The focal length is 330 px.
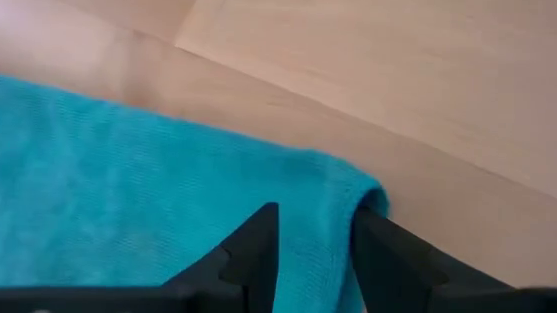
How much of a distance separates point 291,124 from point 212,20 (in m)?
0.078

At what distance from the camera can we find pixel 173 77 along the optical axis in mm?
179

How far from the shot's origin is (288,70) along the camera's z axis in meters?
0.152

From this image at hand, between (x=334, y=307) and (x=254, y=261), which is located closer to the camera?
(x=254, y=261)

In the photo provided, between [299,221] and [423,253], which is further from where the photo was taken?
[299,221]

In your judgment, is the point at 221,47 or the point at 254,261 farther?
the point at 221,47

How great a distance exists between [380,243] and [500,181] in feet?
0.205

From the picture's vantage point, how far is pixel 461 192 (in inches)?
4.48

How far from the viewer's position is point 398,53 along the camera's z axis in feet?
0.436

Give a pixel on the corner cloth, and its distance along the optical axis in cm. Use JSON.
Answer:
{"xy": [315, 216], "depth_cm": 12.7}

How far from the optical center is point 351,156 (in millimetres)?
132

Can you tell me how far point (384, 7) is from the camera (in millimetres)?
139

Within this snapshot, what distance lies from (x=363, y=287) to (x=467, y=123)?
73mm

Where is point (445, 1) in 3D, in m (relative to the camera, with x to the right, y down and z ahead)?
(0.068, -0.063, 0.130)

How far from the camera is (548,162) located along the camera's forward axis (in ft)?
0.346

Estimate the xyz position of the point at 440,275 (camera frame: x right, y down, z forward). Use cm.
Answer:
(3.0, 2.2, 5.9)

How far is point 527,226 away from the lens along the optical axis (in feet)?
0.342

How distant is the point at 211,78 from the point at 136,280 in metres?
0.106
